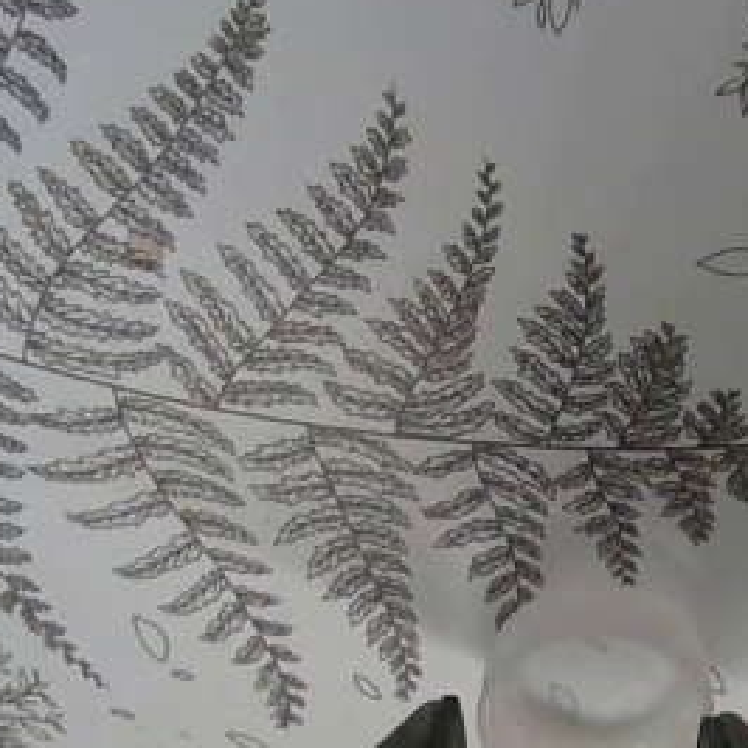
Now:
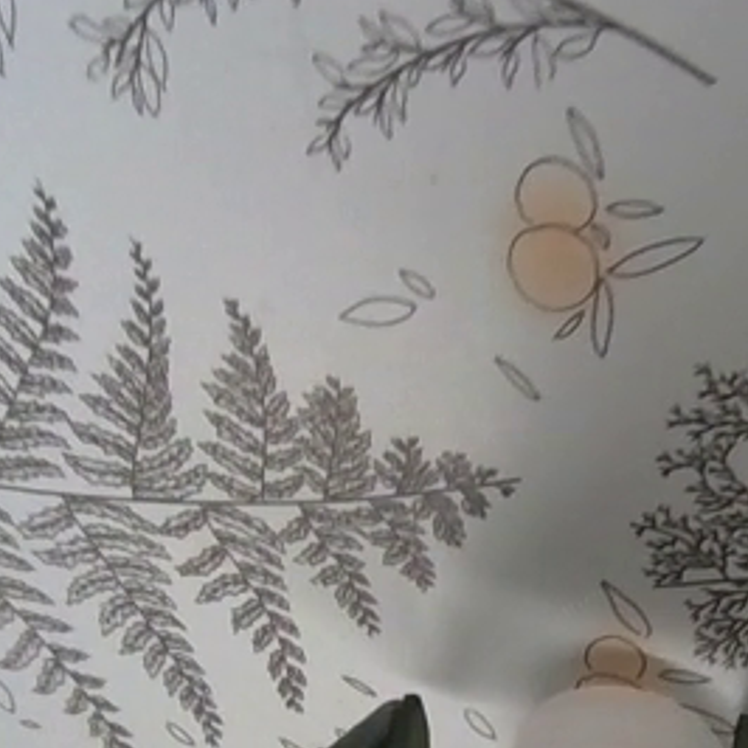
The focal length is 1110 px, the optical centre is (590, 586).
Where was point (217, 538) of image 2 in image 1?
[482, 481]
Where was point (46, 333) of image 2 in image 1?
[347, 248]
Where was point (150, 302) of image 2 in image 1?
[485, 227]
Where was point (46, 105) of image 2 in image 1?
[429, 3]
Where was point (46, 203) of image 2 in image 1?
[394, 109]
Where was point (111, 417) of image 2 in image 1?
[397, 345]
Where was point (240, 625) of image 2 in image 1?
[478, 573]
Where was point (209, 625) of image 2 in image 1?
[441, 572]
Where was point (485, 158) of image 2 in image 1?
out of view
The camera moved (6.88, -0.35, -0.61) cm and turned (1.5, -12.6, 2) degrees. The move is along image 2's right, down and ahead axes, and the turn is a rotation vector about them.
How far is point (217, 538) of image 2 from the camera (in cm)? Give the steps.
Same point in image 1: (482, 481)
Lens distortion: small
With the camera's turn undone = (482, 481) rotated by (-1.5, 12.6, -2) degrees = (724, 510)
Parallax in x = 724 - 217 = 507 px
Pixels from centre = 724 - 590 = 134 px
Depth = (focal length * move right - pixels from centre * move ahead) / parallax = (1110 * 6.88 - 134 * (-0.61)) / 507 = (7636.8 - (-81.74)) / 507 = 7718.54 / 507 = 15.2 cm
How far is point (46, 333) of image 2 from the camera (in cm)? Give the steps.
Same point in image 1: (347, 248)
Lens distortion: small
With the camera's turn undone = (347, 248) rotated by (-1.5, 12.6, -2) degrees = (585, 292)
Parallax in x = 585 - 46 = 539 px
Pixels from centre = 585 - 590 = -5 px
Depth = (focal length * move right - pixels from centre * move ahead) / parallax = (1110 * 6.88 - (-5) * (-0.61)) / 539 = (7636.8 - 3.05) / 539 = 7633.75 / 539 = 14.2 cm
